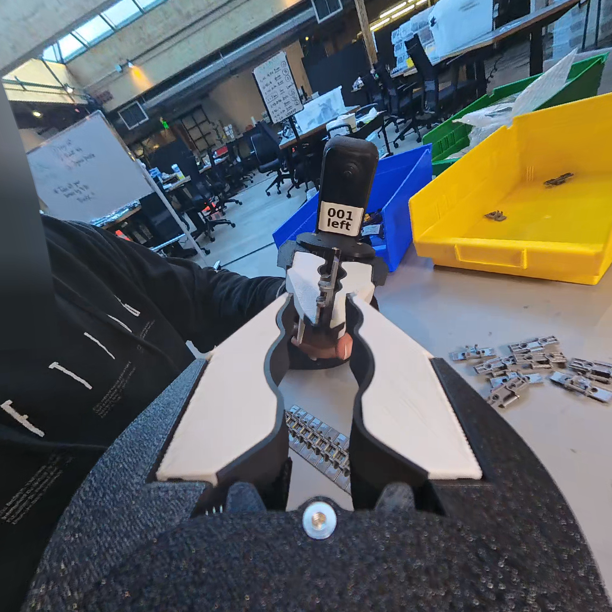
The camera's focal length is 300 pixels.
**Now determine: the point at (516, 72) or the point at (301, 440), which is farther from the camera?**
The point at (516, 72).

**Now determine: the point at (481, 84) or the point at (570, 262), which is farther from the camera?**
The point at (481, 84).

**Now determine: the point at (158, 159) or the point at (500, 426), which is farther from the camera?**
The point at (158, 159).

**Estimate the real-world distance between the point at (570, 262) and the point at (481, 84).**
Approximately 3811 mm.

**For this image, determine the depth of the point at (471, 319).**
Approximately 321 mm.

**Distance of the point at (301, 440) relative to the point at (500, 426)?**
Approximately 252 mm.

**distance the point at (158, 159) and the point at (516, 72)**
Approximately 5154 mm.

